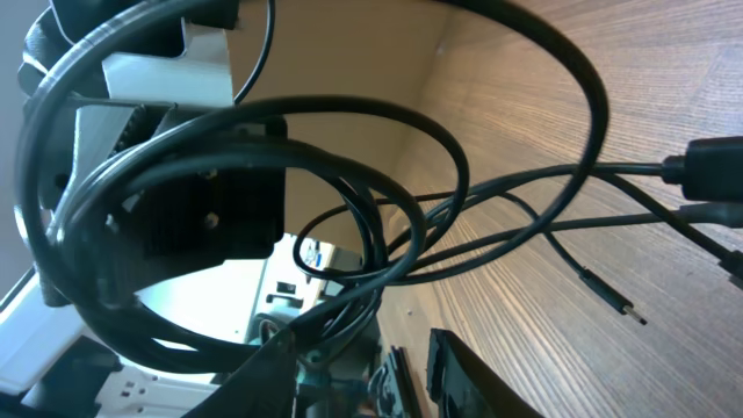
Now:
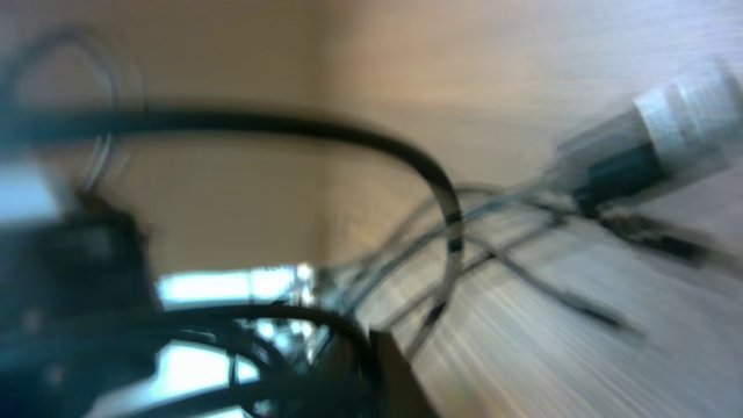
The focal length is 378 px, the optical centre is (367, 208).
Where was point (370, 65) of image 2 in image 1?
[500, 92]
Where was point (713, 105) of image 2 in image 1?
out of view
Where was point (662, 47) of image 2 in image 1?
out of view
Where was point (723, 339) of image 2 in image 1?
out of view
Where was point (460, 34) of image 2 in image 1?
[628, 106]
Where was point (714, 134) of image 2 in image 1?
out of view
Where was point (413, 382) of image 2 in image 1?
on the gripper
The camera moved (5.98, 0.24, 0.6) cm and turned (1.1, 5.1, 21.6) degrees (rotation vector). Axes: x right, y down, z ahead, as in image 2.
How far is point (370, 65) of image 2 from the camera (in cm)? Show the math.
In image 1: (500, 92)
Lens distortion: small
Corrected for the turn = (500, 92) rotated by (-1.1, -5.1, -21.6) degrees = (415, 69)
Shift in x = 415 − 370 = 45 px
Pixels from centre = 415 − 367 = 48 px
Depth = (focal length × move right − pixels from centre × move ahead) / shift = (378 × 5.98 − 48 × 0.6) / 45 = (2260.44 − 28.8) / 45 = 2231.64 / 45 = 49.6 cm
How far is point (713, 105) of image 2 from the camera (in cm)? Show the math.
In image 1: out of view, so can't triangulate
Estimated depth ≈ 14.7 cm
